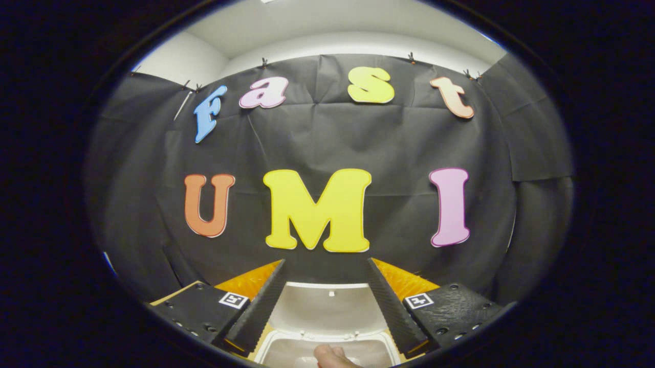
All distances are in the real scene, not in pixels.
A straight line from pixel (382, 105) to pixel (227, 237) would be 83.0 cm long.
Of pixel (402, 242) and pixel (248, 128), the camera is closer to pixel (402, 242).
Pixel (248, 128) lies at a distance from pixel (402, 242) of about 74.4 cm.
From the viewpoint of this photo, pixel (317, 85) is 55.4 cm away.
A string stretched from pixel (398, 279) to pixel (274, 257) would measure 51.2 cm.
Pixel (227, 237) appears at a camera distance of 51.4 cm.
